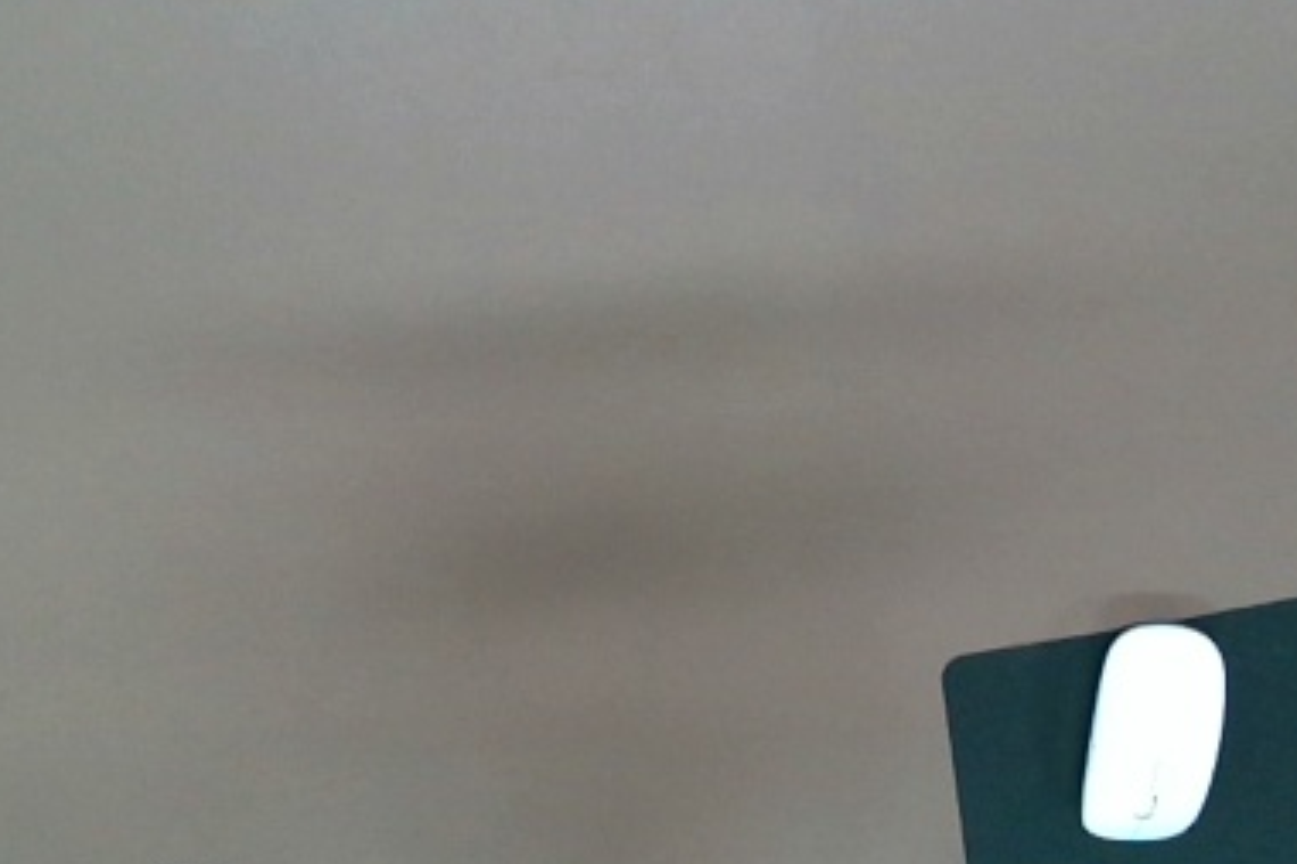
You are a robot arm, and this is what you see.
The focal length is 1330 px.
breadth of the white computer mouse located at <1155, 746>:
59 mm.
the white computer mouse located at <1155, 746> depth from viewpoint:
609 mm.
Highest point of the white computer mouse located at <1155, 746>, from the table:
18 mm.
